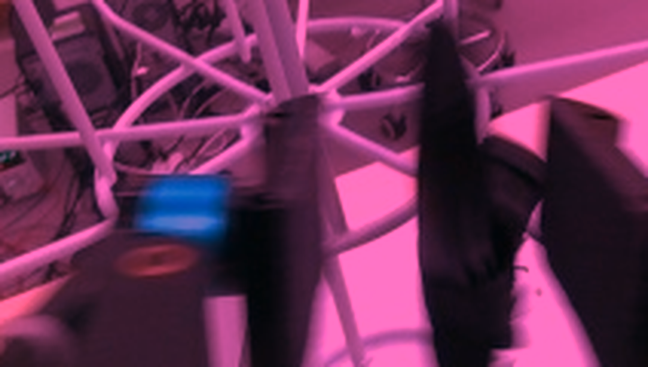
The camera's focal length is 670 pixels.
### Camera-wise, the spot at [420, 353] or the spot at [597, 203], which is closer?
The spot at [597, 203] is closer.

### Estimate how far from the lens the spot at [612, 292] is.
About 3.1 inches.

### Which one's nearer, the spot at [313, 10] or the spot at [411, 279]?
I'd say the spot at [411, 279].

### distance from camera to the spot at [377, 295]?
15.0 inches, roughly.

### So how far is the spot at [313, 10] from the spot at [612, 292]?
About 79.5 inches.

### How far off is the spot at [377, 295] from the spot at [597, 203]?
I get 12.0 inches.

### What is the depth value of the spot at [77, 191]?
Its depth is about 63.1 inches.

